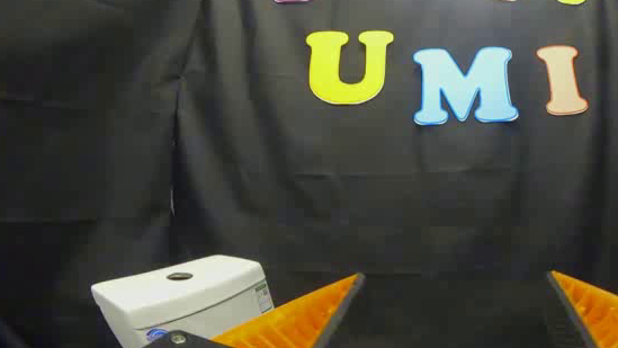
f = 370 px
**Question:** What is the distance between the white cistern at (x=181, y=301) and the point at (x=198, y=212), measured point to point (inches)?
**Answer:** 33.1 inches.

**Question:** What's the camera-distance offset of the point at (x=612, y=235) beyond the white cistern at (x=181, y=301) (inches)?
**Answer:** 14.4 inches.

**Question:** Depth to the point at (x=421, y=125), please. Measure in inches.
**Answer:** 45.2 inches.

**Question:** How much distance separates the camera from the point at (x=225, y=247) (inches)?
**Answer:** 51.3 inches.

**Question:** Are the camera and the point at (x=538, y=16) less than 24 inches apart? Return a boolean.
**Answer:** False

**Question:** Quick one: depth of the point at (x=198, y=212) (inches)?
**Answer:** 51.8 inches.

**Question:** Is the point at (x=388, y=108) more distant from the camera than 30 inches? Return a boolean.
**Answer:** True

